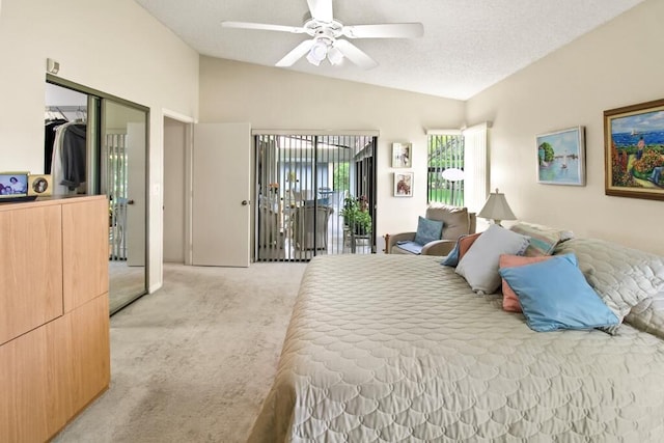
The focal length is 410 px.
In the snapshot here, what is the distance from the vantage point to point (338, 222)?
20.9 feet

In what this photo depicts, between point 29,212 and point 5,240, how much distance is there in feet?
0.56

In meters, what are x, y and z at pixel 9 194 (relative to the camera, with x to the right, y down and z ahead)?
(-1.37, -0.11, 1.74)

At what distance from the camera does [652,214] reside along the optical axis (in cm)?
242

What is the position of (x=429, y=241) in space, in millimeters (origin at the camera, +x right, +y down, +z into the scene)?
(1172, 238, 4926)

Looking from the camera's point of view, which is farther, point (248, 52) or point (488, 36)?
point (248, 52)

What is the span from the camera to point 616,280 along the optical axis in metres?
1.84

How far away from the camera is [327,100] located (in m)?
5.96

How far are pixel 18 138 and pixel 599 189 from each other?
3.85 meters

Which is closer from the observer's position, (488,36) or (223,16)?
(488,36)

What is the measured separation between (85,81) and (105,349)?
210 centimetres

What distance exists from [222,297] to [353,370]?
10.7 feet

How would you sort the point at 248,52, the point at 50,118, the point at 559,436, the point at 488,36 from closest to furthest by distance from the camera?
the point at 559,436
the point at 50,118
the point at 488,36
the point at 248,52

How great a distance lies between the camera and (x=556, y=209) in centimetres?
350

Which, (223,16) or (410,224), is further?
(410,224)

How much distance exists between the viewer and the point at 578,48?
316cm

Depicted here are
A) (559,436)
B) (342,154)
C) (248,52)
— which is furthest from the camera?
(342,154)

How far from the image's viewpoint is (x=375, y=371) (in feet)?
4.30

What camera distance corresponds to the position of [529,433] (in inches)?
49.3

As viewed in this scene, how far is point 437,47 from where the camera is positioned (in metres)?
3.93

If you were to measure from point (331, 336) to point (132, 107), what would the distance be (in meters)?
3.48

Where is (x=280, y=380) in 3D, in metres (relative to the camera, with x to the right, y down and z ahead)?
(-0.17, 0.51, 1.32)

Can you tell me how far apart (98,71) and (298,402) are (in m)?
3.30
